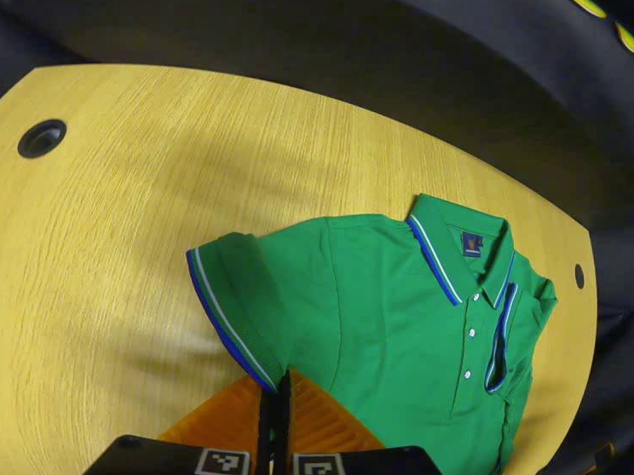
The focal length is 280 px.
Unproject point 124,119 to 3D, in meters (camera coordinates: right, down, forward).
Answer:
(-0.166, -0.125, 0.177)

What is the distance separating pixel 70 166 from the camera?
0.155 metres

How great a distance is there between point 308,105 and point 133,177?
0.564ft

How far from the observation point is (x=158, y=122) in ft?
0.614

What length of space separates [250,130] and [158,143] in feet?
0.258

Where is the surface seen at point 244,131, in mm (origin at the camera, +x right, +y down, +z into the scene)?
(-59, -103, 210)

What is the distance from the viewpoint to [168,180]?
0.182 meters

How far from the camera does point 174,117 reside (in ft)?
0.630

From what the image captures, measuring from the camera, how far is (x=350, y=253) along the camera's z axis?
0.209 m

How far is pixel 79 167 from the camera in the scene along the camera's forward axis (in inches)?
6.25

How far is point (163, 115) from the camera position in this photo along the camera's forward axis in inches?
7.45

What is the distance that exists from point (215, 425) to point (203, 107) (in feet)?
0.834

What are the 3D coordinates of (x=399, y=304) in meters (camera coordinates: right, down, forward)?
(0.068, 0.061, 0.209)

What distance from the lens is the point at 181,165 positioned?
0.188 metres

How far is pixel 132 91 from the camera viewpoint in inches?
7.14

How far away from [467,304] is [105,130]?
15.36 inches

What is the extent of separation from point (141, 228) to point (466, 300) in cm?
29.6
